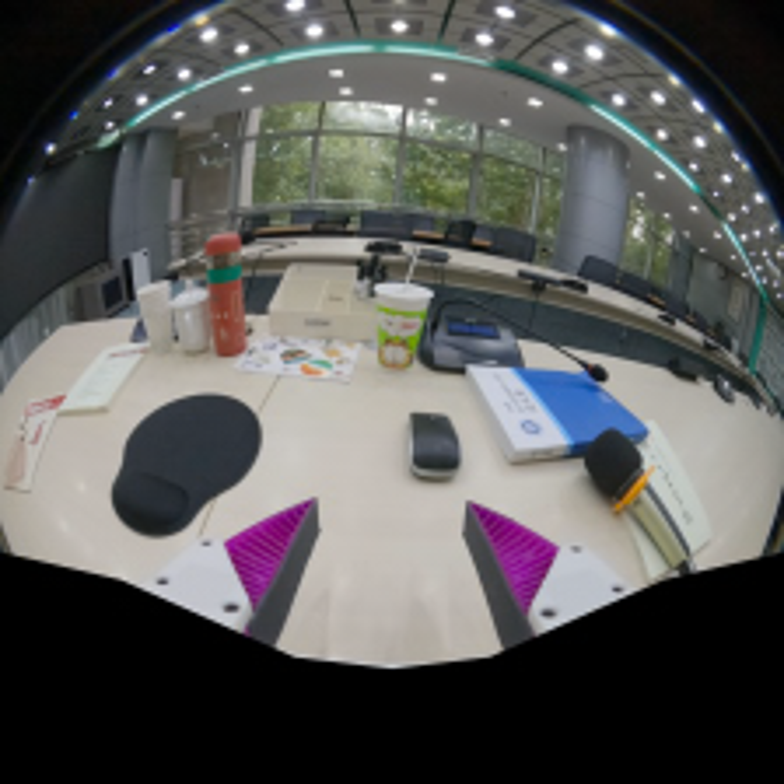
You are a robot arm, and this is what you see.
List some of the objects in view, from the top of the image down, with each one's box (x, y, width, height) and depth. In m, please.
1. red bottle: [206, 231, 39, 126]; 0.404 m
2. beige box: [270, 262, 108, 78]; 0.601 m
3. white bottle: [172, 280, 38, 74]; 0.451 m
4. white paper cup: [136, 280, 36, 74]; 0.448 m
5. green and white cup: [374, 284, 60, 87]; 0.438 m
6. conference microphone base: [420, 318, 105, 56]; 0.545 m
7. colorful sticker sheet: [234, 336, 126, 46]; 0.523 m
8. blue and white book: [466, 364, 182, 98]; 0.405 m
9. black mouse pad: [112, 396, 150, 140]; 0.310 m
10. black computer mouse: [410, 413, 52, 67]; 0.325 m

